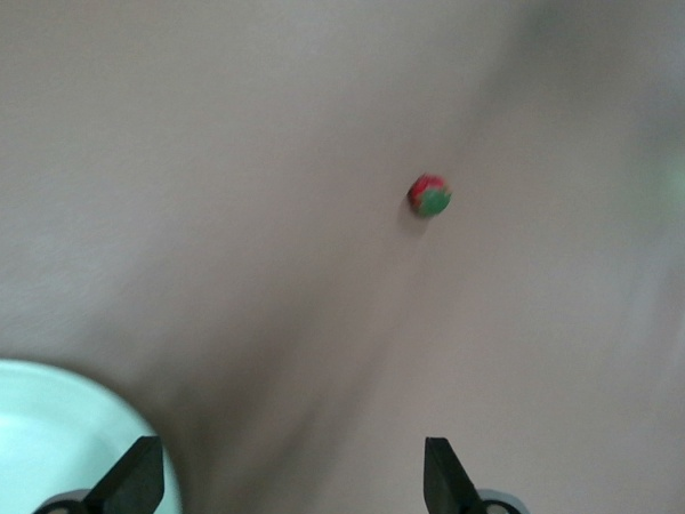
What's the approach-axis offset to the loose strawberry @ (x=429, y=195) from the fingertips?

20.4 centimeters

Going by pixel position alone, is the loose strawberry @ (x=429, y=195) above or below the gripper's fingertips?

Above

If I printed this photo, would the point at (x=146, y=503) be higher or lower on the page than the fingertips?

Lower

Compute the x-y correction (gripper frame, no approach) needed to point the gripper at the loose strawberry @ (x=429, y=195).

Right by 9.6 centimeters, then up by 11.2 centimeters

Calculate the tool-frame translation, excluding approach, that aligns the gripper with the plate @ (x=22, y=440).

Left by 15.3 centimeters, then down by 3.2 centimeters

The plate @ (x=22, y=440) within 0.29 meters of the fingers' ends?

Yes

